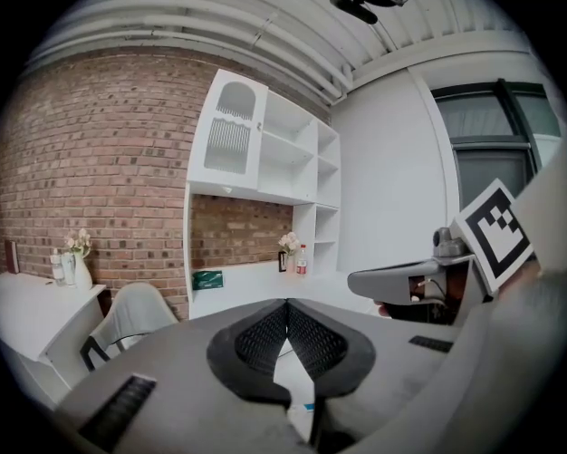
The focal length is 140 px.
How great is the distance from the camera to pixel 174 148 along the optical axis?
632 millimetres

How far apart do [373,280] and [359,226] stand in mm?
1289

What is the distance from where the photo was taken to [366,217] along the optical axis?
3.836 ft

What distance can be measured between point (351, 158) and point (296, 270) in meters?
1.263

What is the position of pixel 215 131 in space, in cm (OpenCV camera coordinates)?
(-30.2, -41.9, 49.2)

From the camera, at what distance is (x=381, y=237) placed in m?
1.053

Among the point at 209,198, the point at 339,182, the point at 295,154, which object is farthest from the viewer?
the point at 339,182

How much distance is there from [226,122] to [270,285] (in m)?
0.882

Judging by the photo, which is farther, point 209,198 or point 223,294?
point 209,198

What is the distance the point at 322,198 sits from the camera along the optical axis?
3.760ft

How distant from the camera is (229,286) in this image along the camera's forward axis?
0.698 metres

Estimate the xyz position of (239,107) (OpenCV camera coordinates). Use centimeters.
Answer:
(-22.1, -60.0, 53.4)

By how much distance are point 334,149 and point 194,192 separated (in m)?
1.115

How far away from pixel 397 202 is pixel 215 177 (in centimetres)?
131.4

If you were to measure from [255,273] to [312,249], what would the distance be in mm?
416

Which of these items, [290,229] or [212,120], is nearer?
[212,120]

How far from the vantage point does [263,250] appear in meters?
1.023

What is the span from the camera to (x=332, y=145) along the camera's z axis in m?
1.055

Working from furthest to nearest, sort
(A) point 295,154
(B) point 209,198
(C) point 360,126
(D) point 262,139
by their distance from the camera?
(C) point 360,126, (A) point 295,154, (B) point 209,198, (D) point 262,139

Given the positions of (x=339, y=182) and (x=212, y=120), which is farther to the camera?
(x=339, y=182)

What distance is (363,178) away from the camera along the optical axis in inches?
46.45

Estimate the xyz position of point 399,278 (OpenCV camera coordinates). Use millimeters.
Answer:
(98, 44, 90)

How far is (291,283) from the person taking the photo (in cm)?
81.2
